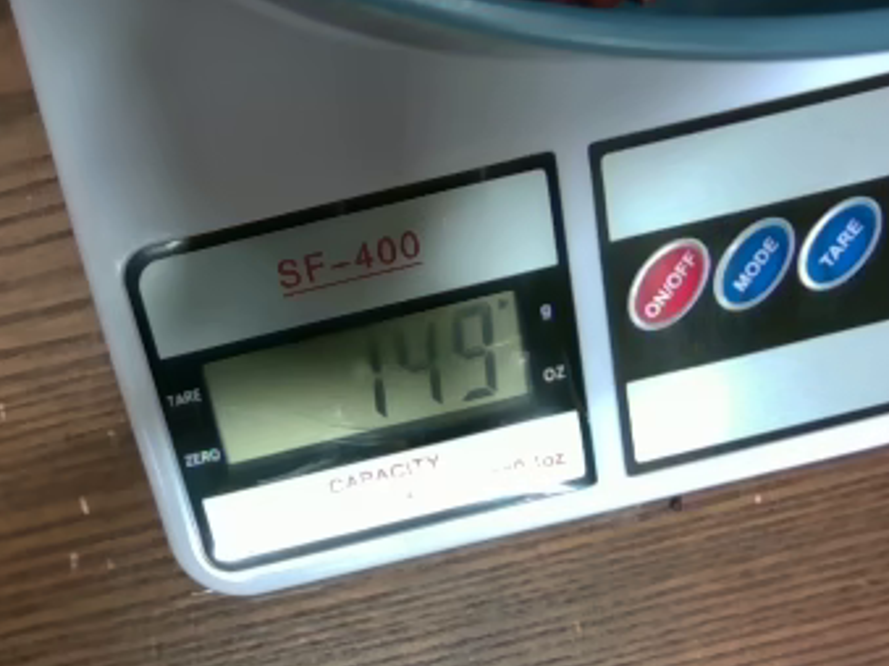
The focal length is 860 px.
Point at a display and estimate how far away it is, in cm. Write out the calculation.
Position in the image: (415, 368)
Edge pixels: (216, 416), (520, 342)
Apparent span = √((520 − 216)² + (416 − 342)²) = 313 px
Physical span ≈ 5.1 cm
Depth = focal length × physical span / apparent span = 860 × 5.1 / 313 = 14.0 cm
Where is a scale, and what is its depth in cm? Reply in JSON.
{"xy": [515, 294], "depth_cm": 13.7}
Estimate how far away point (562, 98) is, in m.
0.13
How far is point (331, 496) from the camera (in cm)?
14.5
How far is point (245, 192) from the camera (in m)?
0.13
